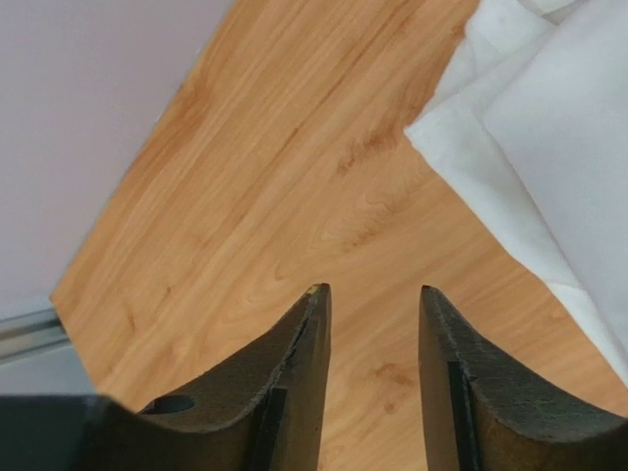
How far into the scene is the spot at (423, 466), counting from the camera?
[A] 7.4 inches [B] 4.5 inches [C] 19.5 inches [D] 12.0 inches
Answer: [D]
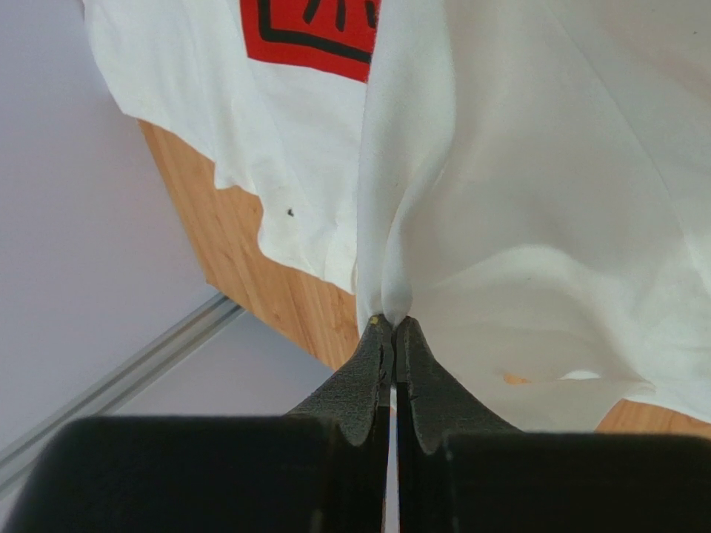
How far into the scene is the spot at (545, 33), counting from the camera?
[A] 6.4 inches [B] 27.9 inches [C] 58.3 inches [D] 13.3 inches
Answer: [A]
